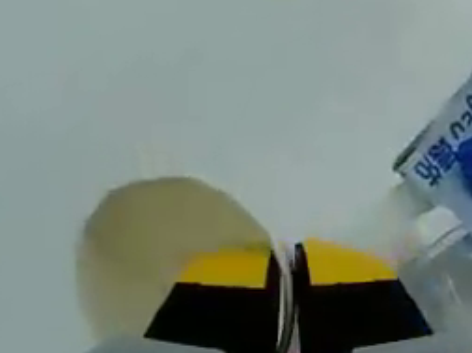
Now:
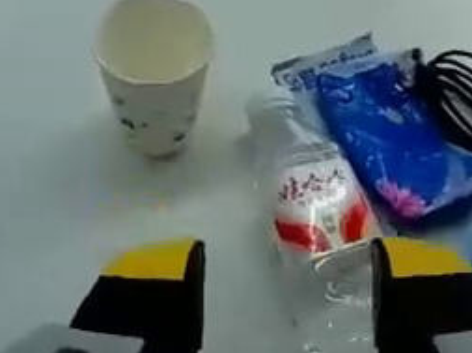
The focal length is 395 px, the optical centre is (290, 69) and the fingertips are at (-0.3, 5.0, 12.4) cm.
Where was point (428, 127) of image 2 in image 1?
out of view
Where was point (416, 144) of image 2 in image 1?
out of view
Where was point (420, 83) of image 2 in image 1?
out of view
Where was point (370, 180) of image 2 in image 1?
out of view
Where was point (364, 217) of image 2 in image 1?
out of view
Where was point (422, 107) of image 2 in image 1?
out of view
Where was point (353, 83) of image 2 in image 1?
out of view
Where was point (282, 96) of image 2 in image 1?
[448, 219]
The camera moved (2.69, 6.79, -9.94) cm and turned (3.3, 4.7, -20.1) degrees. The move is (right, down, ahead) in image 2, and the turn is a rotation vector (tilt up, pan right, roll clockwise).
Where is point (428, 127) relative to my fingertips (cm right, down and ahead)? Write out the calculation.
In image 1: out of view, so can't triangulate
Depth ≈ 26.7 cm
Right of the camera ≈ 9.8 cm
Down from the camera ≈ 4.1 cm
Offset = (right, down, depth) - fingertips = (9.8, 4.1, 26.7) - (-0.3, 5.0, 12.4) = (10.1, -0.9, 14.3) cm
Between the fingers? no
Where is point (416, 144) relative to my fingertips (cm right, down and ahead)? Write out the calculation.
In image 1: out of view, so can't triangulate
Depth ≈ 25.5 cm
Right of the camera ≈ 8.6 cm
Down from the camera ≈ 5.1 cm
Offset = (right, down, depth) - fingertips = (8.6, 5.1, 25.5) - (-0.3, 5.0, 12.4) = (8.9, 0.1, 13.1) cm
Between the fingers? no
